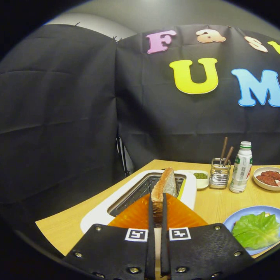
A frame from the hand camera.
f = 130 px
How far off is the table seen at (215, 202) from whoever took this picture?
30.1 cm

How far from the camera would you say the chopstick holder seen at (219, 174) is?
38.3 cm

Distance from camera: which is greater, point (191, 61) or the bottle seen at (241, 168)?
point (191, 61)

